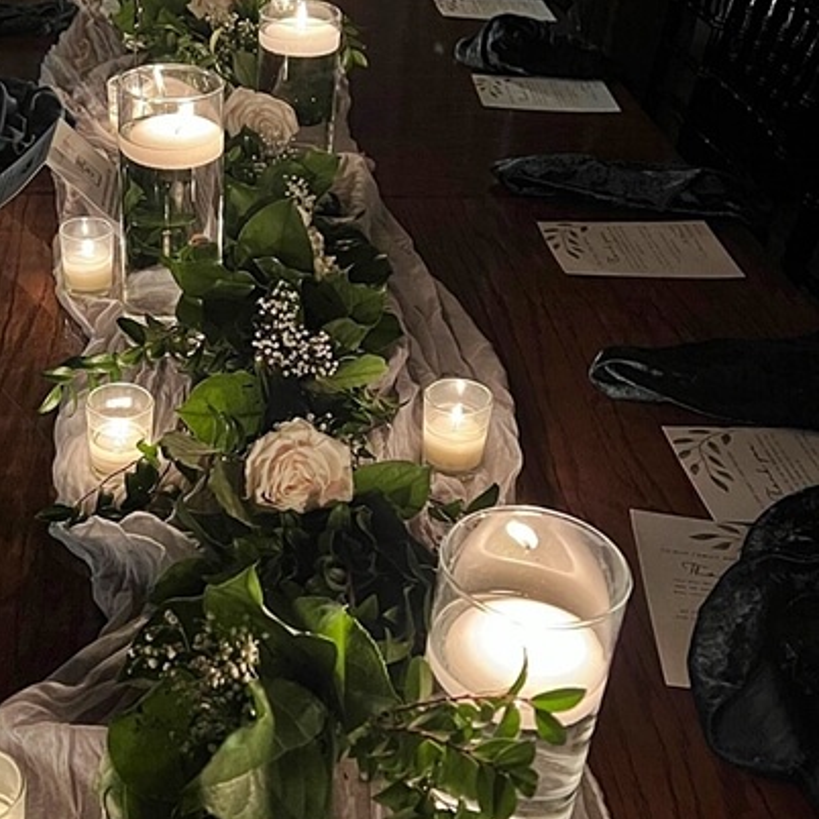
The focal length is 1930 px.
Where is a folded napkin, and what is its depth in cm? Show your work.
Pixel: (634, 186)
Endpoints: (494, 168), (769, 204)
Span in the image = √((769 − 494)² + (204 − 168)²) = 277 px
Physical span ≈ 24.6 cm
Distance from the camera = focal length × physical span / span in the image = 1930 × 24.6 / 277 = 171.4 cm
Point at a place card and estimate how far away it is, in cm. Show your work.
Pixel: (640, 249)
Endpoints: (547, 243), (736, 261)
Span in the image = √((736 − 547)² + (261 − 243)²) = 190 px
Physical span ≈ 16.1 cm
Distance from the camera = focal length × physical span / span in the image = 1930 × 16.1 / 190 = 163.5 cm
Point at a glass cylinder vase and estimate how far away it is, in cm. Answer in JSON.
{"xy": [536, 636], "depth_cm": 99.3}
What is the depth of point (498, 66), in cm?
201.3
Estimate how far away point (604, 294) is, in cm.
156.7
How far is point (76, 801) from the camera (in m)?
1.053
